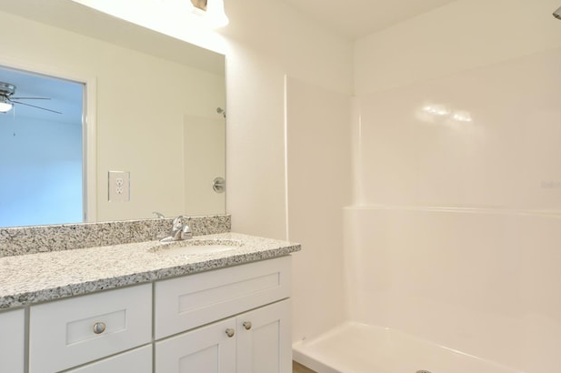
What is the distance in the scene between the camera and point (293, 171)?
198cm

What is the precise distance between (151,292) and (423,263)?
1805 mm

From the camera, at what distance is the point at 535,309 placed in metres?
1.64

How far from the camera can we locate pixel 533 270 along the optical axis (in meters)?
1.64

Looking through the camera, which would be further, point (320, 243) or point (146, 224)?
point (320, 243)

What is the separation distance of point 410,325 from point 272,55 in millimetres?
2005

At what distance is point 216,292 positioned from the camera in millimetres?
1004

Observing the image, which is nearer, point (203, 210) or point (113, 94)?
point (113, 94)

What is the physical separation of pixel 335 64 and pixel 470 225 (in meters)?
1.45

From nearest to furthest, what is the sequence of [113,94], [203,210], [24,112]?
[24,112] → [113,94] → [203,210]

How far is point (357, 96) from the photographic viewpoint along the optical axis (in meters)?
2.47

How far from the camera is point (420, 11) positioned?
208cm

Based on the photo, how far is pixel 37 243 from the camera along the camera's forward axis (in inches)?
42.8

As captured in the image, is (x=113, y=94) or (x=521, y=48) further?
(x=521, y=48)

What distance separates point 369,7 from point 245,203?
1535mm

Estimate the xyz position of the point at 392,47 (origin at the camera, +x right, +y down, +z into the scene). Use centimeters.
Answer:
(83, -103, 228)

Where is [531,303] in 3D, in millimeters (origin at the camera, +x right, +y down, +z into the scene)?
(1351, 629, 1652)

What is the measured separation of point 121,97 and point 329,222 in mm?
1527

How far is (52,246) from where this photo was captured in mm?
1110

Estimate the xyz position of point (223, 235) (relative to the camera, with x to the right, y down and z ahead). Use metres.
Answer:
(-0.29, 0.25, 1.57)

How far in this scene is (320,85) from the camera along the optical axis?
2203mm

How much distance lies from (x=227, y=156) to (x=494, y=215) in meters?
1.57

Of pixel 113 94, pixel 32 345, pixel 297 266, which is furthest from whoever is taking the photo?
pixel 297 266
